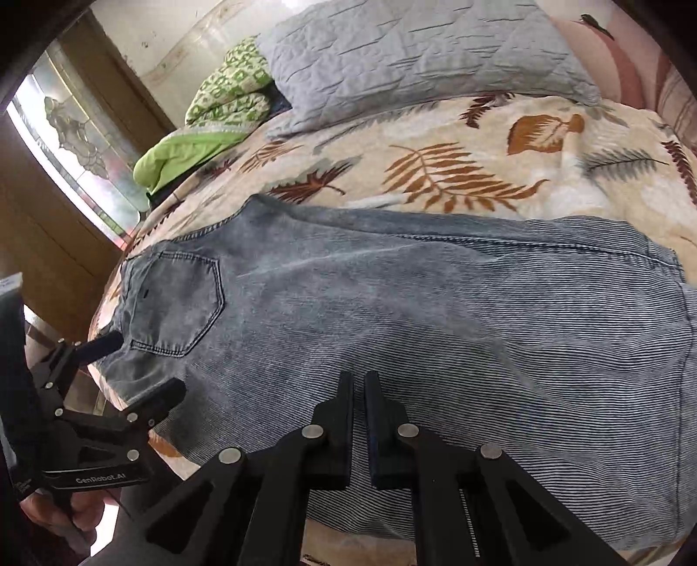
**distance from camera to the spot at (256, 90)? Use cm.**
49.6 cm

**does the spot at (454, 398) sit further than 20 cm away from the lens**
No

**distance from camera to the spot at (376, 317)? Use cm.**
15.2 cm

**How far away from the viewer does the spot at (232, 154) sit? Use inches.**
21.0 in

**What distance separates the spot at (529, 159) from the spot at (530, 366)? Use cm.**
22.6 cm

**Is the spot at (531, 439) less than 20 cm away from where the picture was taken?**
Yes

